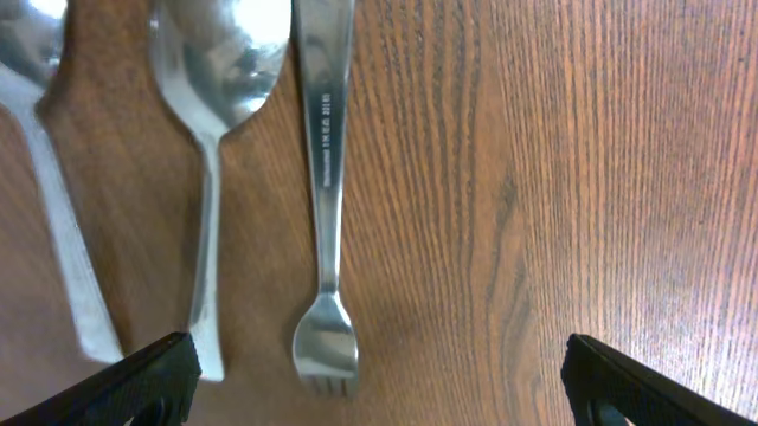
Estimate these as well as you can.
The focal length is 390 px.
How far apart sideways are the gripper tips and the spoon at pixel 219,39, and in what direction? Measure in m.

0.047 m left.

What left/right and up/down correction puts the utensil at pixel 38,65 dead ahead of the jaws? Measure in m.

0.108 m left / 0.063 m up.

I want to know how far the utensil at pixel 38,65 is from the camera. Measure in m.

0.122 m.

Project the fingertip-to-spoon at pixel 219,39 vector onto the approach axis: how long is it? Measure in m.

0.054 m.

Along the gripper frame's vertical axis, how far is the spoon at pixel 219,39 from where the gripper points? Measure in m.

0.070 m up.

